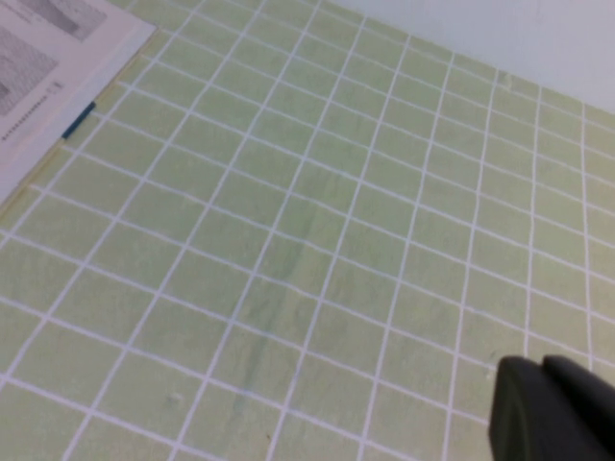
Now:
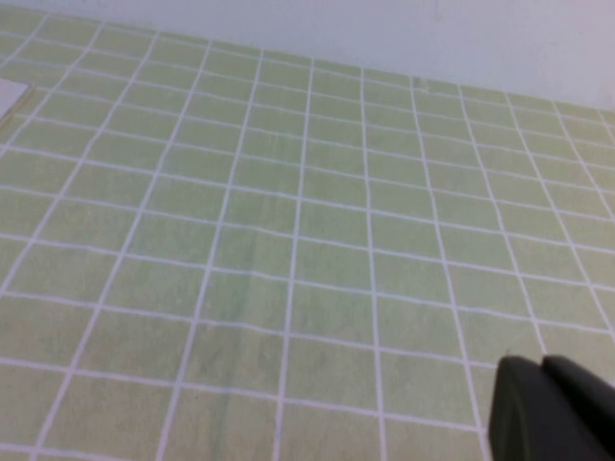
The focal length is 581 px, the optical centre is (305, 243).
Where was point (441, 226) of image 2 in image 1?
[476, 231]
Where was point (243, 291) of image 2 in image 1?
[295, 256]
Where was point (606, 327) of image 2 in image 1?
[587, 350]
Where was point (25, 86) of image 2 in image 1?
[153, 28]
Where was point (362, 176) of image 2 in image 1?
[421, 169]
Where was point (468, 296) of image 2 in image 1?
[477, 299]
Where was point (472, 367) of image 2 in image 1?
[459, 359]
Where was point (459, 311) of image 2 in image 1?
[465, 311]
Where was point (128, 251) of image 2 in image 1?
[214, 203]
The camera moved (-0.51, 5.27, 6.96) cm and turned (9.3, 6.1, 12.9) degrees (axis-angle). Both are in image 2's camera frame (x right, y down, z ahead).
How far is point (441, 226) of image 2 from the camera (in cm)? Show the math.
Match in image 1: (476, 231)
Lens distortion: small
Without the rotation = (476, 231) rotated by (-9.3, -6.1, -12.9) degrees = (415, 294)
Disparity in y = 294 - 226 = 68 px
Pixels from centre = 294 - 243 = 51 px
Depth = (focal length * move down - pixels from centre * move ahead) / disparity = (581 * 5.27 - 51 * 6.96) / 68 = (3061.87 - 354.96) / 68 = 2706.91 / 68 = 39.8 cm
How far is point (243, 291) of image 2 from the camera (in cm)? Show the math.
Match in image 1: (295, 256)
Lens distortion: small
Without the rotation = (295, 256) rotated by (-9.3, -6.1, -12.9) degrees = (246, 360)
Disparity in y = 360 - 291 = 69 px
Pixels from centre = 360 - 243 = 117 px
Depth = (focal length * move down - pixels from centre * move ahead) / disparity = (581 * 5.27 - 117 * 6.96) / 69 = (3061.87 - 814.32) / 69 = 2247.55 / 69 = 32.6 cm
